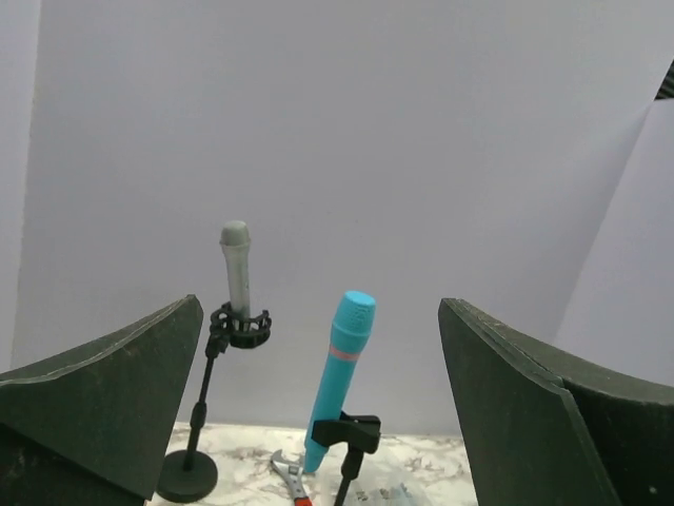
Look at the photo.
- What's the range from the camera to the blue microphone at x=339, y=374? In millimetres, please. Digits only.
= 469
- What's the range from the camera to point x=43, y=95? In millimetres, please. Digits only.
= 643
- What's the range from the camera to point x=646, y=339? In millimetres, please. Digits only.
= 878
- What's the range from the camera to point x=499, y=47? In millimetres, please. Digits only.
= 816
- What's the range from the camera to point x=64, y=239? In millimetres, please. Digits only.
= 707
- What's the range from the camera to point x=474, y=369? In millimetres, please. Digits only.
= 113
